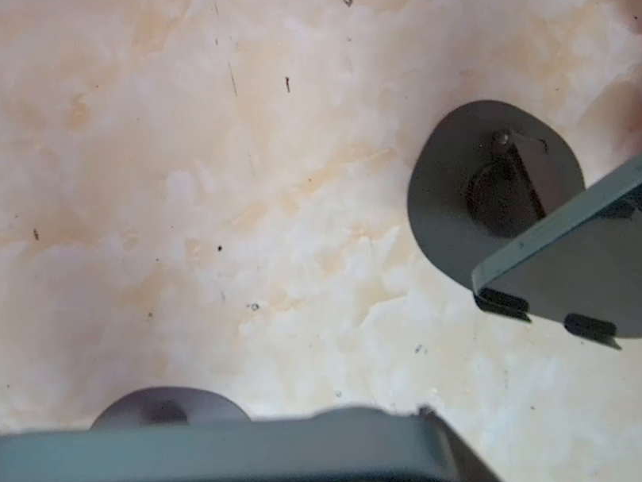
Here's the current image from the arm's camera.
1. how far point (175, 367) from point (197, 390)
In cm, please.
Approximately 1.3 centimetres
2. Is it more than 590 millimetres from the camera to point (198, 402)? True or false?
False
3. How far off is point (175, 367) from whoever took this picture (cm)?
Approximately 23.8 centimetres
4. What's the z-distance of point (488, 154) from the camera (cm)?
Approximately 27.3 centimetres
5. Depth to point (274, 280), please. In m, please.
Approximately 0.249 metres
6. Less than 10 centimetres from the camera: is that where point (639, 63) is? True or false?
False
